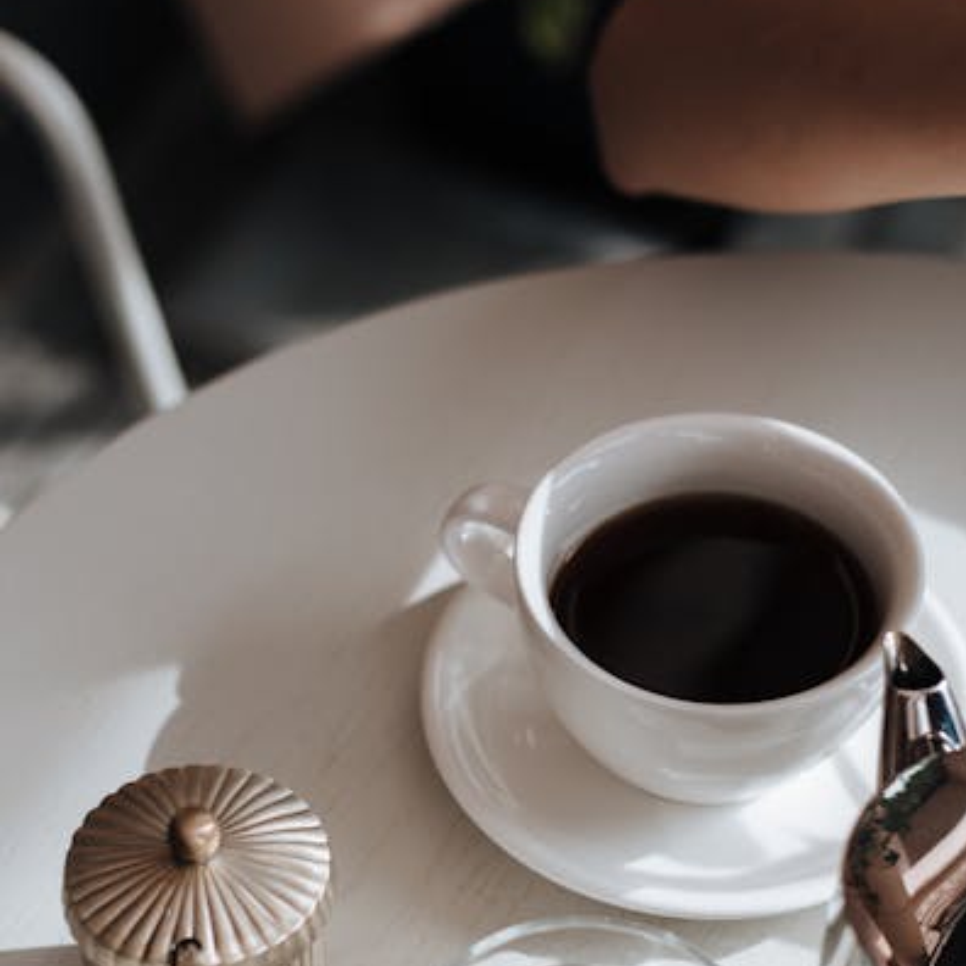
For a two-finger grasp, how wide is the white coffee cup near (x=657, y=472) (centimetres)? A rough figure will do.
10 cm
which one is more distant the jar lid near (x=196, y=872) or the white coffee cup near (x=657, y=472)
the white coffee cup
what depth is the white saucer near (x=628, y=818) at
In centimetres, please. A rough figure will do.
82 cm
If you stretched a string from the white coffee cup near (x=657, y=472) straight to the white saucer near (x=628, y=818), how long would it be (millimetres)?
93 mm
